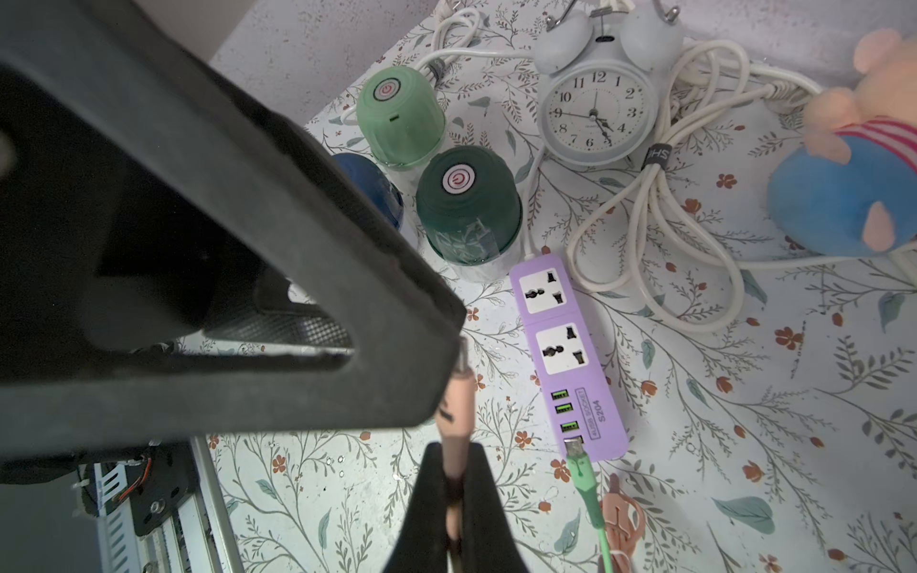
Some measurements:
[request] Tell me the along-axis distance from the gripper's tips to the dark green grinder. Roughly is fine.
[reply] Looks like 17 centimeters.
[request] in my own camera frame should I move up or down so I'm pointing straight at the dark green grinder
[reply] Camera frame says up.
